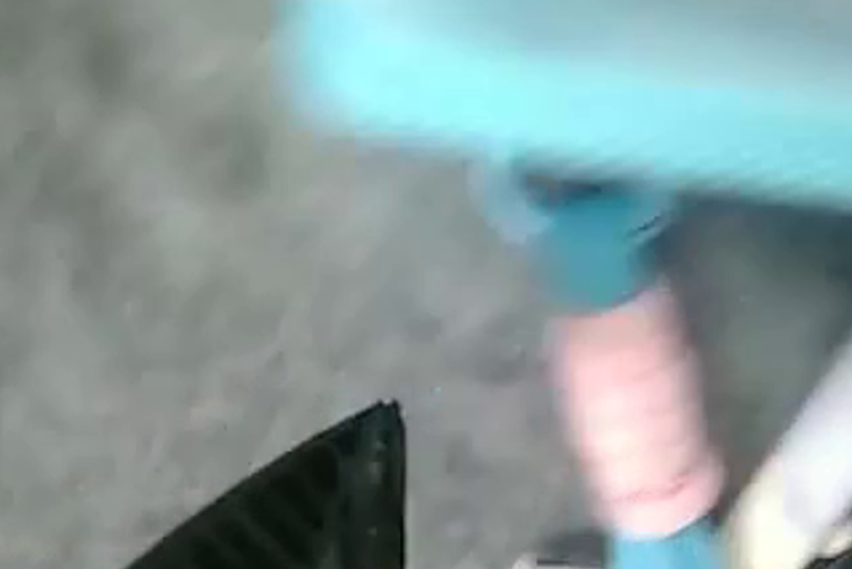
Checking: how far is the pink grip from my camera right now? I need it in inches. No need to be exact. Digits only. 6
